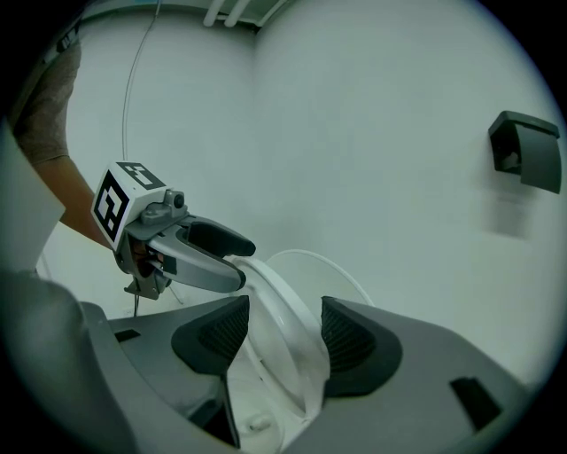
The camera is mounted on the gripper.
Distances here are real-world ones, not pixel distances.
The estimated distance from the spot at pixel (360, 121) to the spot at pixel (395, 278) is 52 cm.
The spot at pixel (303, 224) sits 63 cm from the camera.
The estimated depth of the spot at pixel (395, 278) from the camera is 34 cm.
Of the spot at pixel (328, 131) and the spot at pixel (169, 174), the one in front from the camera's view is the spot at pixel (328, 131).
